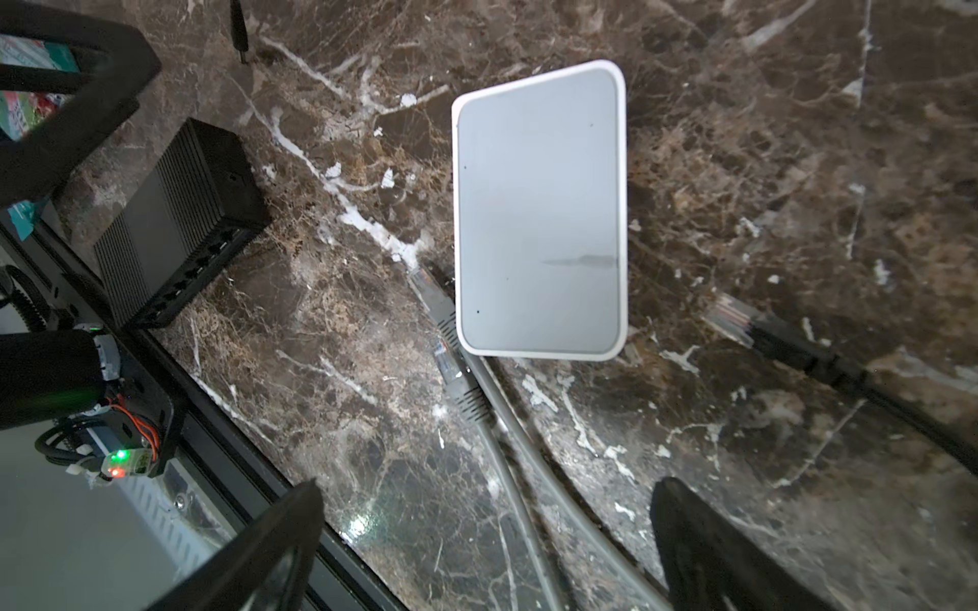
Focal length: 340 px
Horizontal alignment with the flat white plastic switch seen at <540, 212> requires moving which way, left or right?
Going by the photo, right.
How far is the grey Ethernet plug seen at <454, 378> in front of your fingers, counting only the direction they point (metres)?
About 0.07 m.
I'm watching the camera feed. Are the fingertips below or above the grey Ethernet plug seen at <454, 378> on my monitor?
In the image, the fingertips are below the grey Ethernet plug seen at <454, 378>.
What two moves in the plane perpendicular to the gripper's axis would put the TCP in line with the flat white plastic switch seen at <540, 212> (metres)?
It's 0.02 m to the right and 0.06 m up.
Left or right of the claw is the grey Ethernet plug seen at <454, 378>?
The grey Ethernet plug seen at <454, 378>? left.
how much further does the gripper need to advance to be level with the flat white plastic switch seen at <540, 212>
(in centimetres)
Around 8 cm to go.
